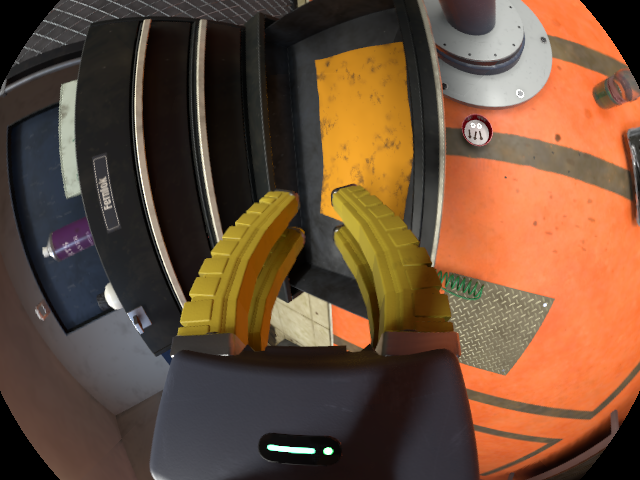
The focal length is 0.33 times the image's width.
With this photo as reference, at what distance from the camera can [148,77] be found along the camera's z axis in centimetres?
15.7

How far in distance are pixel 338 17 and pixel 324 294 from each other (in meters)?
0.513

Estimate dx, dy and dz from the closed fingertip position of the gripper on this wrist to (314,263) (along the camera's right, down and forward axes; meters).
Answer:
(-0.011, 0.070, 0.355)

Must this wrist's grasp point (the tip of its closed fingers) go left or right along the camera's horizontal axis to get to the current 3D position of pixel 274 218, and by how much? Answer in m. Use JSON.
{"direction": "left", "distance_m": 0.022}

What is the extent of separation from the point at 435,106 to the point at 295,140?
308 millimetres

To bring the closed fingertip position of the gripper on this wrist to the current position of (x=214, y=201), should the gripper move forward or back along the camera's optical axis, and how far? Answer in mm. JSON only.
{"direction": "forward", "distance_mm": 122}

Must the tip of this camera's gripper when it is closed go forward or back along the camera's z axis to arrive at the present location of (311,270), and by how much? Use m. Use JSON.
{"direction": "forward", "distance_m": 0.336}

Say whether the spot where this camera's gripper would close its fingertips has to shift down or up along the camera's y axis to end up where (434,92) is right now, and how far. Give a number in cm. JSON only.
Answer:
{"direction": "up", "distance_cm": 12.9}

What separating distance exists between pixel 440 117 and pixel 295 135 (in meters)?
0.312

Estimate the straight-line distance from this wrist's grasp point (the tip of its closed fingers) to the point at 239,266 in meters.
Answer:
0.073

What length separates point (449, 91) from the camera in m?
0.450

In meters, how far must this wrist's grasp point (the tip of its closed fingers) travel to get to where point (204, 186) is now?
0.210

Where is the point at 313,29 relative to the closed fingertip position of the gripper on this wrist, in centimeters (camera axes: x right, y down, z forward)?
(-1.0, -37.6, 11.2)

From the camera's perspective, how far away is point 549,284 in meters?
0.425

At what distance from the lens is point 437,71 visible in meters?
0.138

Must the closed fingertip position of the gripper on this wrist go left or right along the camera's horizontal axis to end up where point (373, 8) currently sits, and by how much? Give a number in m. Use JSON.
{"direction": "right", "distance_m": 0.087}

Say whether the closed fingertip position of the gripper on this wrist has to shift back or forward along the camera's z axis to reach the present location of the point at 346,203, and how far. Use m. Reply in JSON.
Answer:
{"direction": "back", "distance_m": 0.029}

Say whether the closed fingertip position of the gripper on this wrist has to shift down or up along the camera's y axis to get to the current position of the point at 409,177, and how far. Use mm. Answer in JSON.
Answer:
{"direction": "up", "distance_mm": 79}

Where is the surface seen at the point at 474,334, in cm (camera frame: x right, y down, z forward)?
(66.2, 40.5, 68.2)

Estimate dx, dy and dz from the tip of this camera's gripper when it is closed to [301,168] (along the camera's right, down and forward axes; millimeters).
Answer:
(-36, -134, 279)
